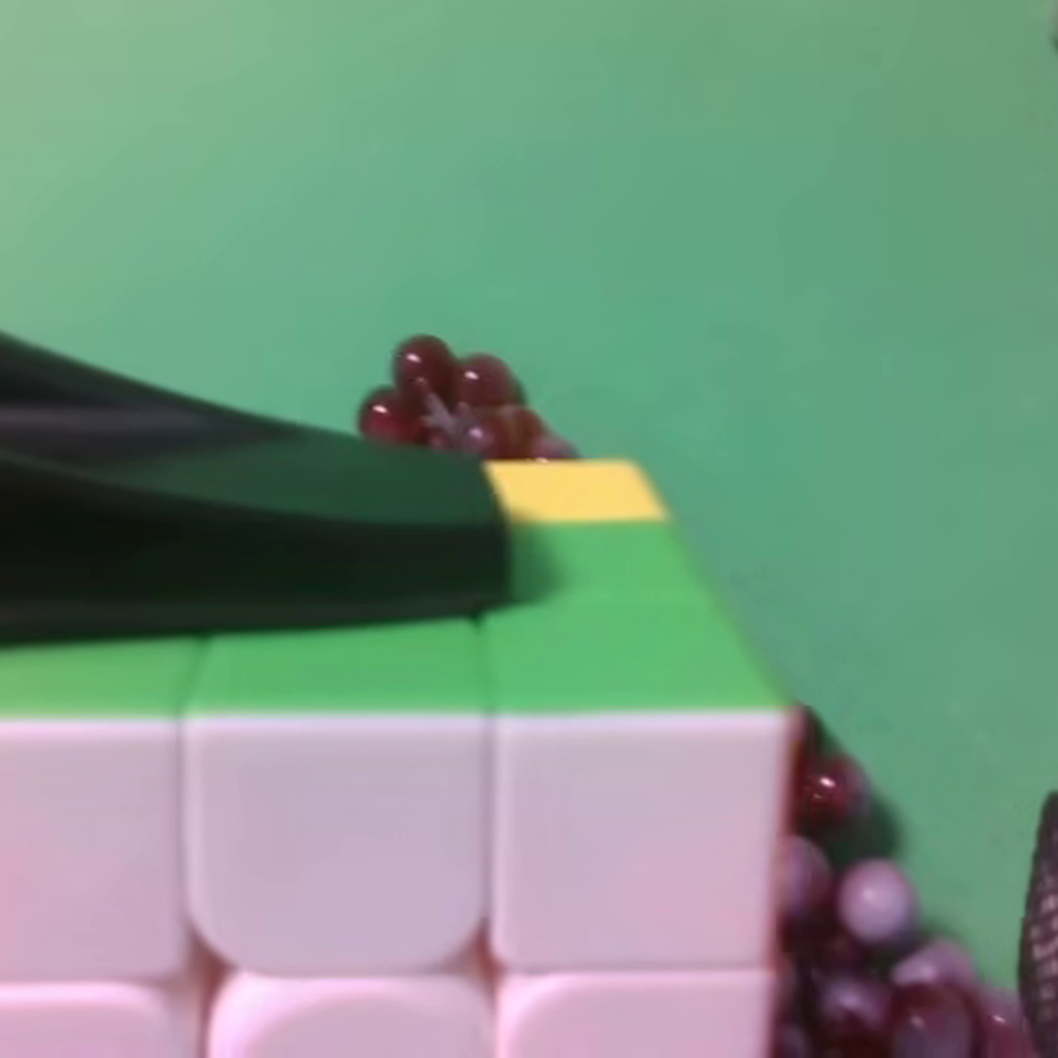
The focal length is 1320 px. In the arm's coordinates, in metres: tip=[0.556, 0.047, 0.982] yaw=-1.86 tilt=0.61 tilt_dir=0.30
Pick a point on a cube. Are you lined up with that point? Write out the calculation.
Cube: pixel (338, 851)
Where the gripper would land if lowered vertically: (505, 878)
Error right in the image ≈ 0.002 m
Error up in the image ≈ 0.007 m
Image right, in the arm's axes = (cos(yaw), sin(yaw)) = (cos(-1.86), sin(-1.86)) = (-0.285, -0.958)
Image up, in the arm's axes = (-sin(yaw), cos(yaw)) = (0.958, -0.285)
Move = error right × image right + error up × image up = 0.002 × (-0.285, -0.958) + 0.007 × (0.958, -0.285) = (0.006, -0.004) m
New position = tip + move = (0.556, 0.047) + (0.006, -0.004) = (0.562, 0.043) m
Distance to move = √(0.006² + (-0.004)²) = 0.007 m
Lined up (within 0.02 m)? 0.007 < 0.02, so yes
